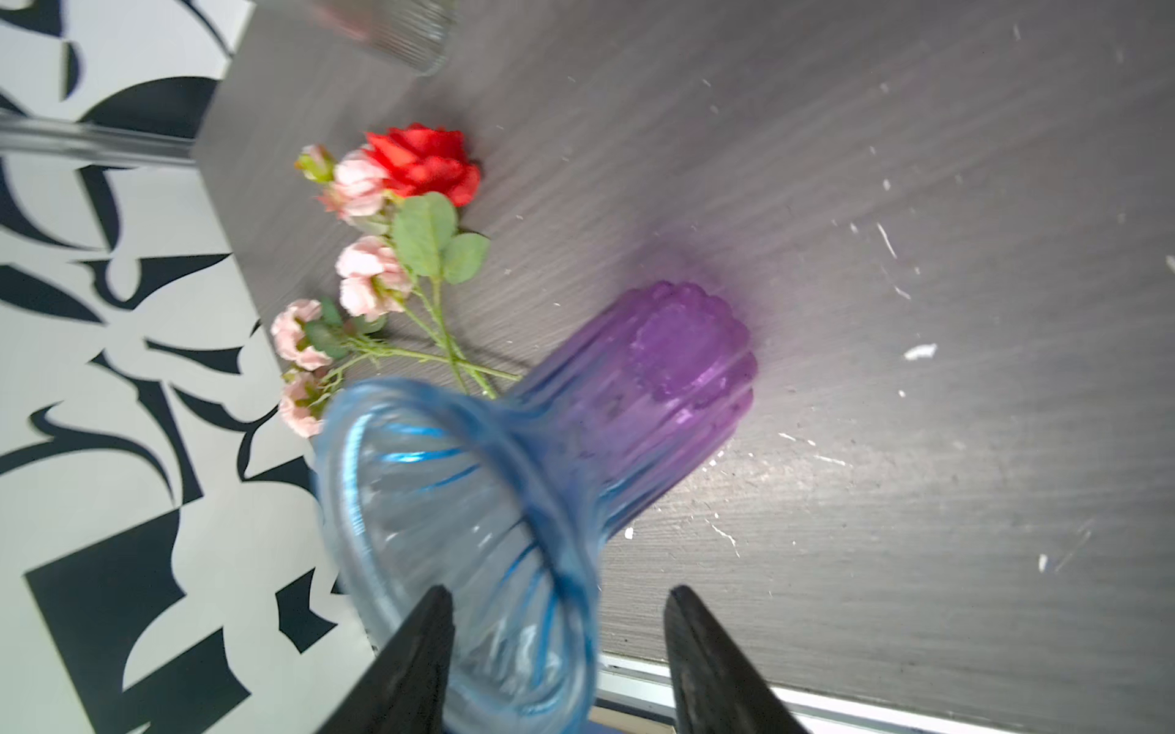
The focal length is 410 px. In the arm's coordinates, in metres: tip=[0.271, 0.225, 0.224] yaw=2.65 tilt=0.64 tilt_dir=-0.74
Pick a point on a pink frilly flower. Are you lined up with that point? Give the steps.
Pink frilly flower: at (377, 284)
Going straight down, the gripper lands at: (762, 364)
Error right in the image ≈ -0.332 m
Error up in the image ≈ 0.027 m
Image right, in the arm's axes = (cos(yaw), sin(yaw)) = (cos(2.65), sin(2.65)) = (-0.882, 0.472)
Image up, in the arm's axes = (-sin(yaw), cos(yaw)) = (-0.472, -0.882)
Move = error right * image right + error up * image up = -0.332 * (-0.882, 0.472) + 0.027 * (-0.472, -0.882) = (0.280, -0.181) m
Goal = tip + move = (0.271, 0.225) + (0.280, -0.181) = (0.551, 0.044) m
Distance to move = sqrt(0.280^2 + (-0.181)^2) = 0.333 m
Lined up (within 0.02 m)? 0.333 >= 0.02, so no
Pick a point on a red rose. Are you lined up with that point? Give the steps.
Red rose: at (422, 159)
Going straight down, the gripper lands at: (762, 364)
Error right in the image ≈ -0.241 m
Error up in the image ≈ 0.120 m
Image right, in the arm's axes = (cos(yaw), sin(yaw)) = (cos(2.65), sin(2.65)) = (-0.882, 0.472)
Image up, in the arm's axes = (-sin(yaw), cos(yaw)) = (-0.472, -0.882)
Move = error right * image right + error up * image up = -0.241 * (-0.882, 0.472) + 0.120 * (-0.472, -0.882) = (0.156, -0.220) m
Goal = tip + move = (0.271, 0.225) + (0.156, -0.220) = (0.427, 0.005) m
Distance to move = sqrt(0.156^2 + (-0.220)^2) = 0.270 m
Lined up (within 0.02 m)? 0.270 >= 0.02, so no
